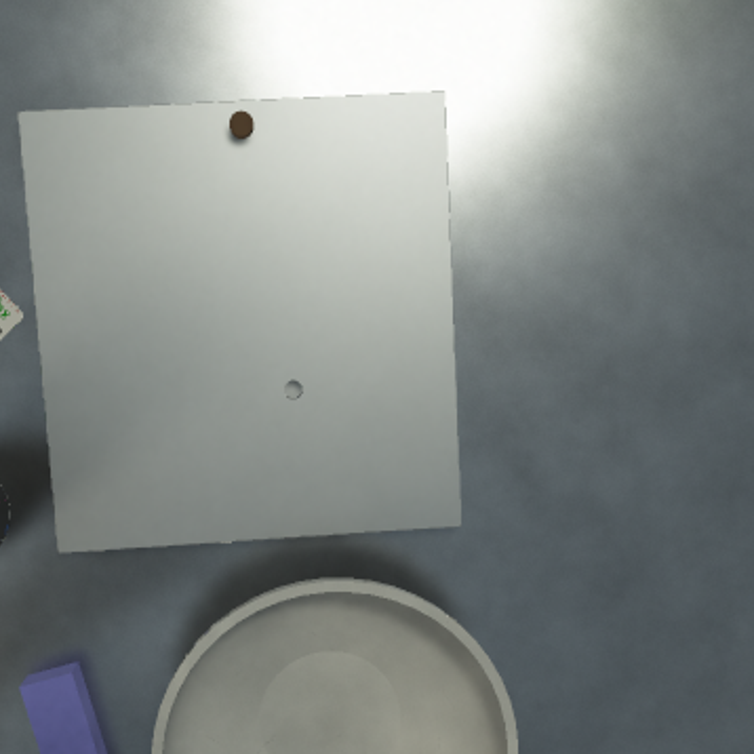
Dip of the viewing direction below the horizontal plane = 82°
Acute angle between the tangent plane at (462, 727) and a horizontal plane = 37°
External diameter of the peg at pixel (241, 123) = 1 cm
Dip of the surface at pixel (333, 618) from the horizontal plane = 30°
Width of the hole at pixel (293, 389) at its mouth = 1 cm
